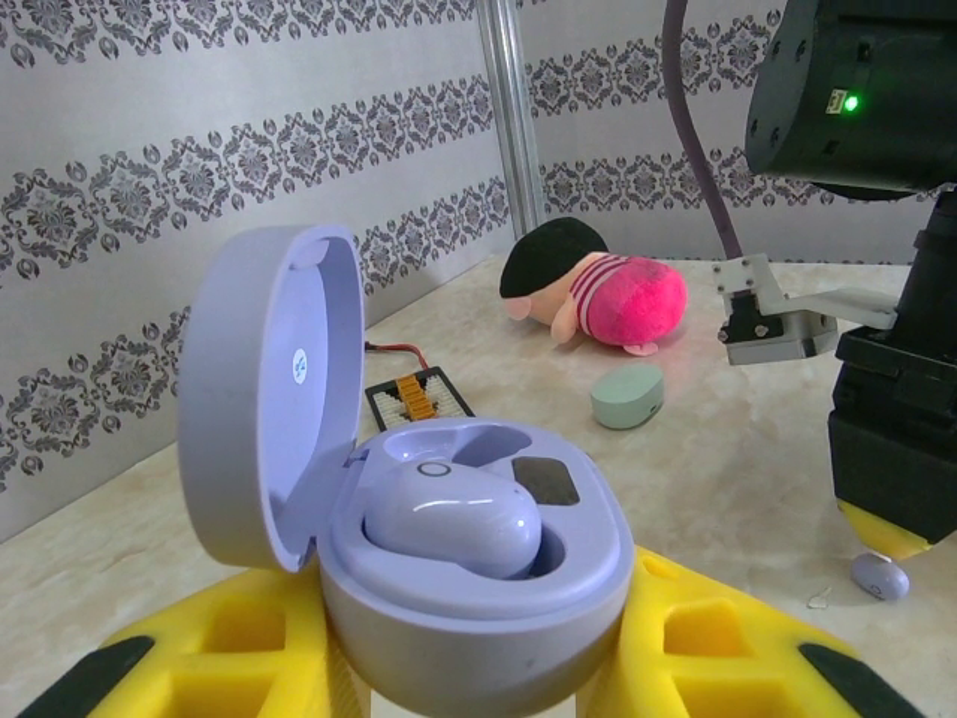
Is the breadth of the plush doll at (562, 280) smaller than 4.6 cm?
no

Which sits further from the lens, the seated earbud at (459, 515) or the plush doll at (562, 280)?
the plush doll

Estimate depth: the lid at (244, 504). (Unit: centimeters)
approximately 6.4 cm

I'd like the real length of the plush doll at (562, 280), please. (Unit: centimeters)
approximately 16.4 cm

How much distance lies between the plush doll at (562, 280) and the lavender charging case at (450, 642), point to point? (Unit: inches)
approximately 19.2 in

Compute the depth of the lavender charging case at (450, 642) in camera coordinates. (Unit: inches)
approximately 2.4 in

